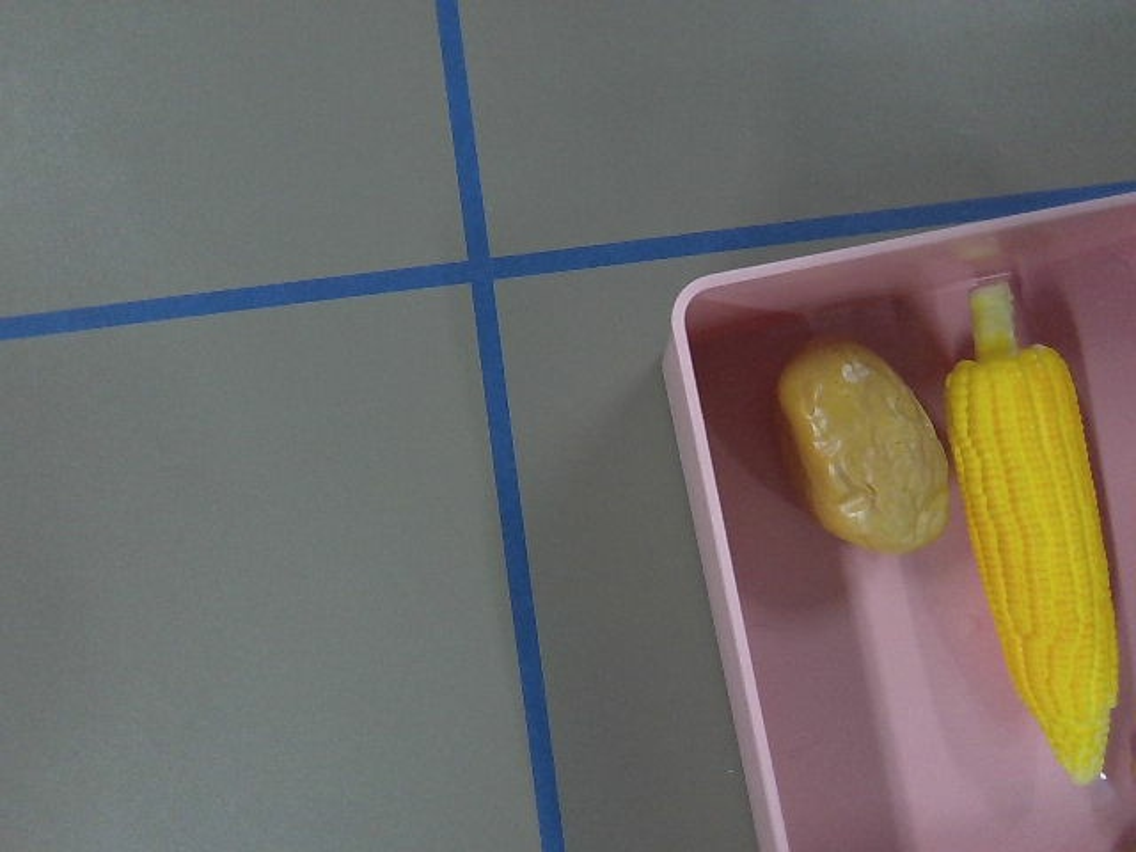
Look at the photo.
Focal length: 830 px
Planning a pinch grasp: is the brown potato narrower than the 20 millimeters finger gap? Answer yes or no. no
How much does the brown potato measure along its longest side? 94 millimeters
